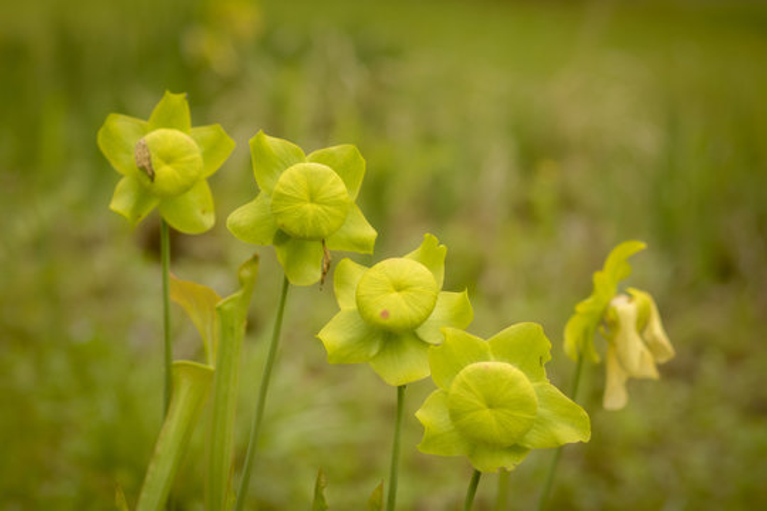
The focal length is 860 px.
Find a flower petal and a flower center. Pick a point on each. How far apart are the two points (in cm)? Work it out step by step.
Flower petal: at (556, 420), depth ~ 34.5 cm
Flower center: at (492, 403), depth ~ 33.1 cm
Gap across the image ~ 2.9 cm
Depth gap = 34.5 - 33.1 = 1.4 cm
Total distance = sqrt(gap across the image**2 + depth gap**2) = sqrt(2.9**2 + 1.4**2) = 3.2 cm
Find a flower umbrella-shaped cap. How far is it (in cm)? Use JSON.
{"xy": [496, 399], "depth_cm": 33.1}
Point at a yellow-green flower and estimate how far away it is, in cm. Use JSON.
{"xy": [165, 165], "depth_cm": 38.0}
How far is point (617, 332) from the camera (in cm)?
42.6
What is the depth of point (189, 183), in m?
0.39
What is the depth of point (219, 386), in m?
0.38
